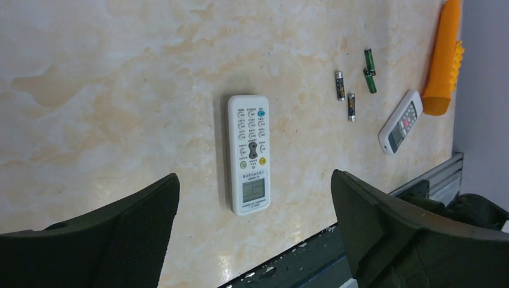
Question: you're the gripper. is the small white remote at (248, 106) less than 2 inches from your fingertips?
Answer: no

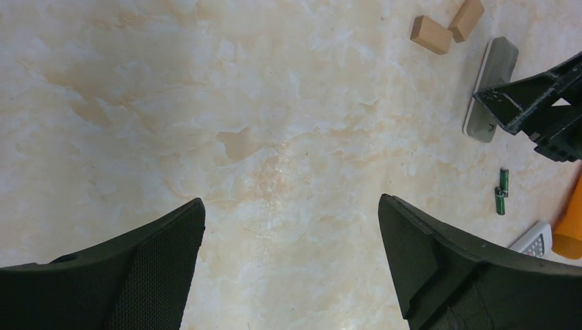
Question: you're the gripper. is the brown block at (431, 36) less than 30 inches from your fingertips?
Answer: yes

